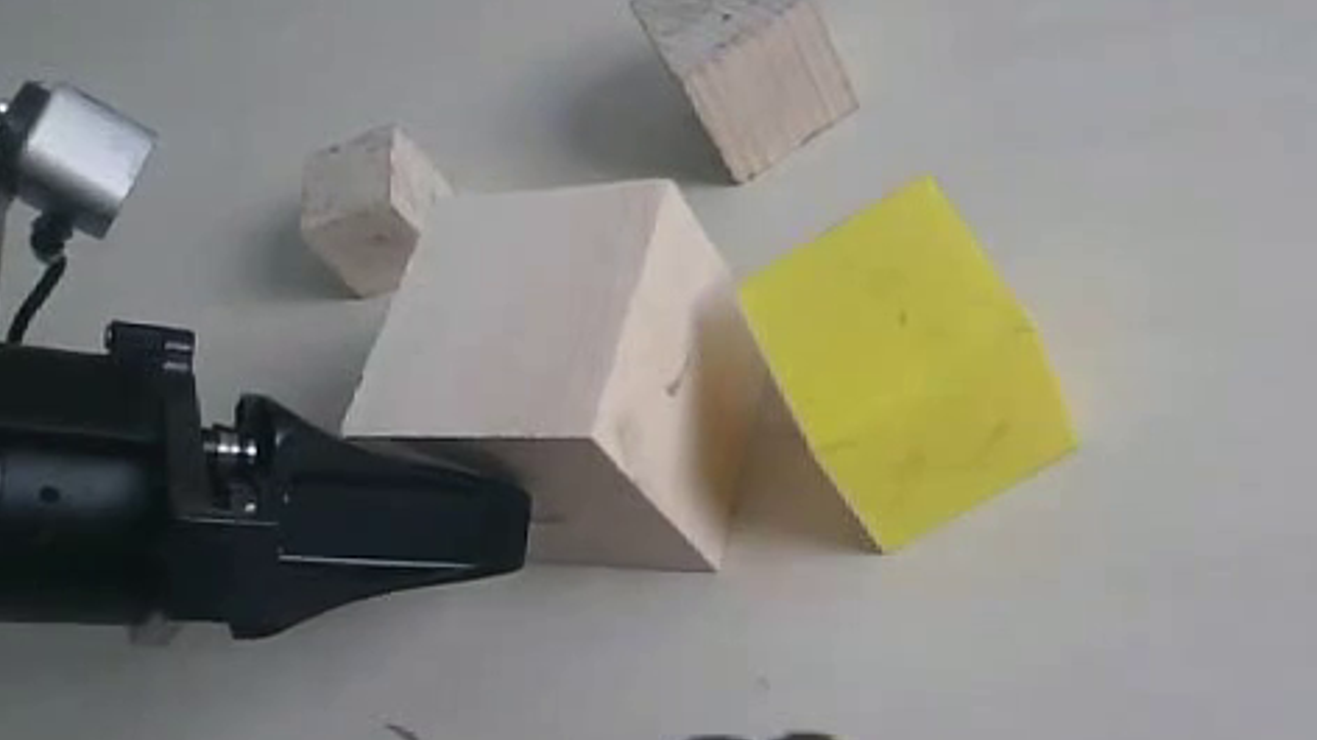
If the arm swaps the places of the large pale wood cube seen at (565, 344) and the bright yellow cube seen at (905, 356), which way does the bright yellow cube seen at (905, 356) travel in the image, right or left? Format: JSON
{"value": "left"}
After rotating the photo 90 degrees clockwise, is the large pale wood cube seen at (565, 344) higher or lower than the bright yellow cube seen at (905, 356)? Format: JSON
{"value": "higher"}
